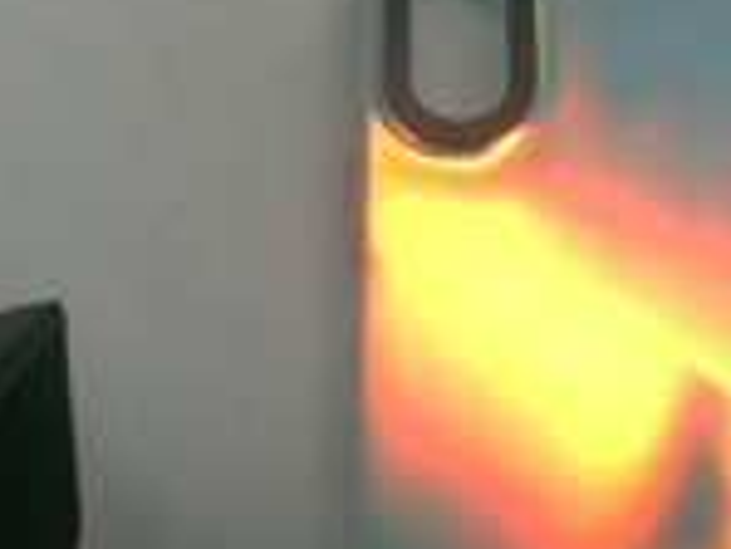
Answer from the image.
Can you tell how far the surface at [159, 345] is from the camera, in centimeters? Approx. 13.9cm
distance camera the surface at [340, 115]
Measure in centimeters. Approx. 14.6cm
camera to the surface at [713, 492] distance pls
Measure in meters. Approx. 0.132m
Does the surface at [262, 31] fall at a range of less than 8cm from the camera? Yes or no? No
